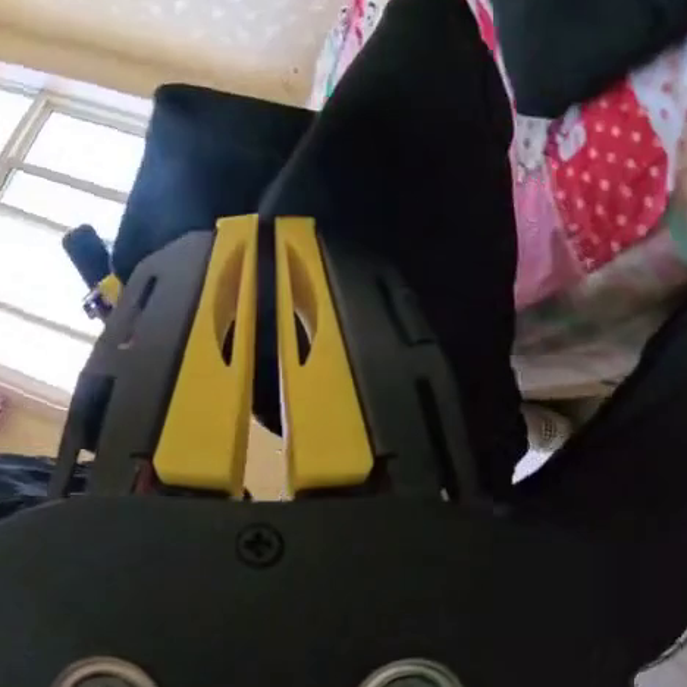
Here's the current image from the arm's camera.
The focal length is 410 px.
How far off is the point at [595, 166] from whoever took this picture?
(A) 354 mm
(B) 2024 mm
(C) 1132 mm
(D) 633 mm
(A) 354 mm
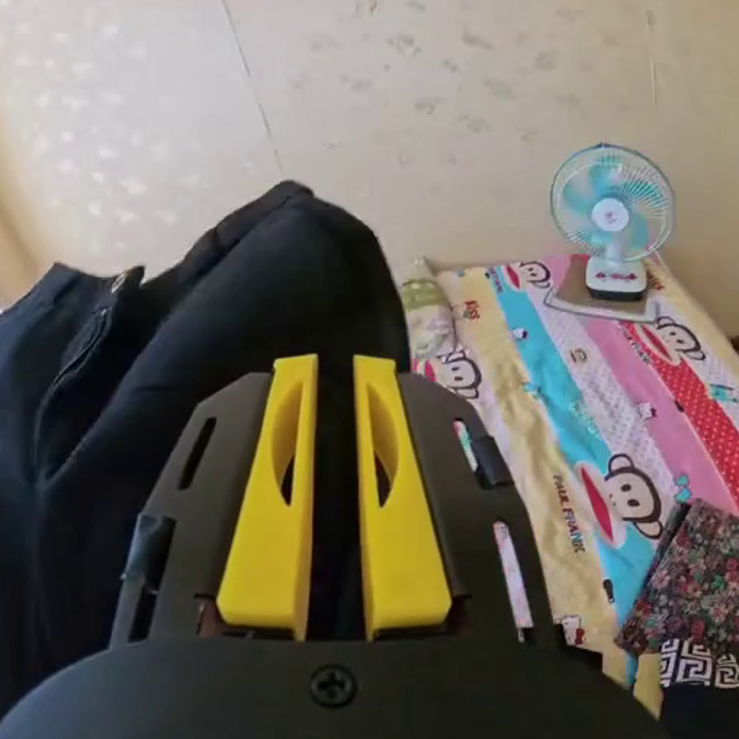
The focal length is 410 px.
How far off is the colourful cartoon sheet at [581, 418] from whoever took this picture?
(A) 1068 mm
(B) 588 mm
(A) 1068 mm
